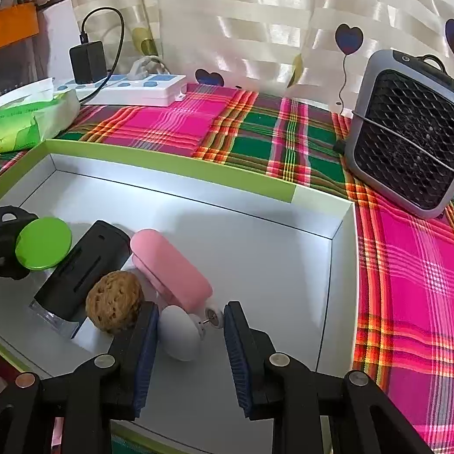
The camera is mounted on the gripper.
width of the pink case near (184, 287):
2cm
distance from camera to the green round lid near (44, 242):
13cm
the pink case near (184, 287) tip-to-tip length:
5cm
